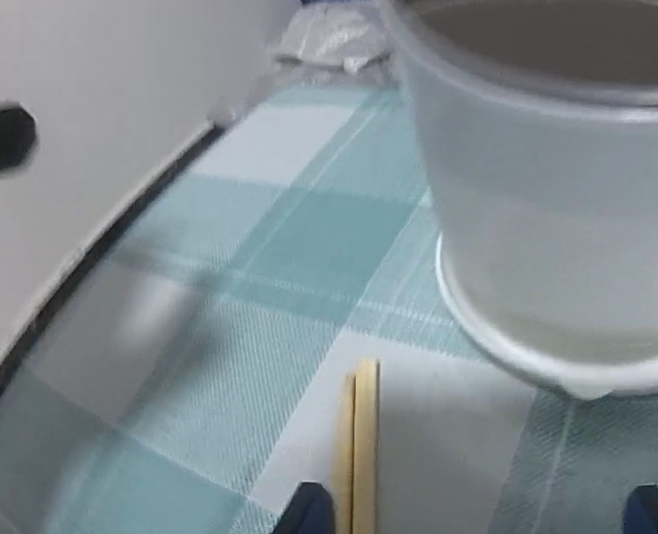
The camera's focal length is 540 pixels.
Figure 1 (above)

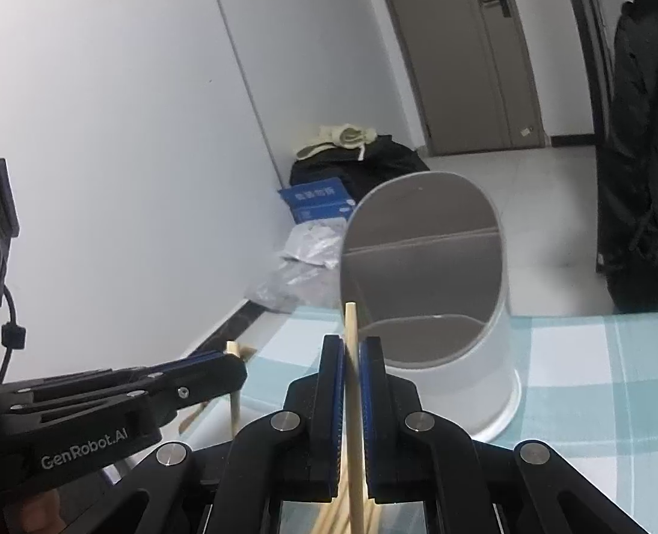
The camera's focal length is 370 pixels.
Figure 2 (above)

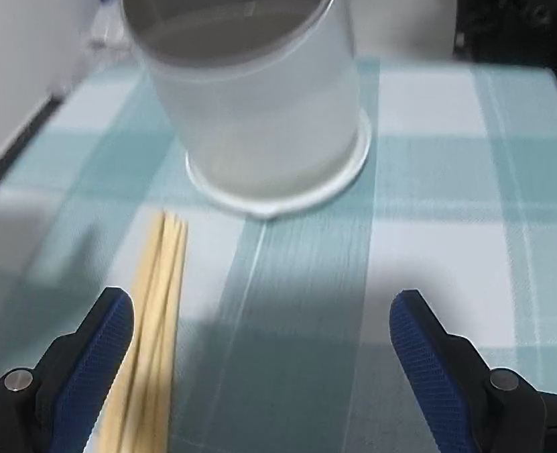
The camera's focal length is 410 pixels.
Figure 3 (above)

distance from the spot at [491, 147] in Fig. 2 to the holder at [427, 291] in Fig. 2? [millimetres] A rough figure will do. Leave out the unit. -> 2414
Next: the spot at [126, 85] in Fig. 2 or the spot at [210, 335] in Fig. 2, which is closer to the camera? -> spot at [126, 85] in Fig. 2
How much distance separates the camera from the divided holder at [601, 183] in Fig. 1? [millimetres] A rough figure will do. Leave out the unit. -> 92
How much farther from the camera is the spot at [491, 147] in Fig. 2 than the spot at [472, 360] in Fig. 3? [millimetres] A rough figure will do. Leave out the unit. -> 2184
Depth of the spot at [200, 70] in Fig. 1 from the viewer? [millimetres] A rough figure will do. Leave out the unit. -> 1099
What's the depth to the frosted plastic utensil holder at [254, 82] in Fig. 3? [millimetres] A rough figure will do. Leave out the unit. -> 159
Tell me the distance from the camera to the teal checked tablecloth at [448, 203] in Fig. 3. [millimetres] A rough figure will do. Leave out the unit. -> 219
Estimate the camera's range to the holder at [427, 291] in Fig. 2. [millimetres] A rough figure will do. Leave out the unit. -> 243
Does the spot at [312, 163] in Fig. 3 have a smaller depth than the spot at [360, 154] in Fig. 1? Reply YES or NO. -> YES
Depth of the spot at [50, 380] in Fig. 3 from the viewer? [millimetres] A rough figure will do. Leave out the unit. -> 70
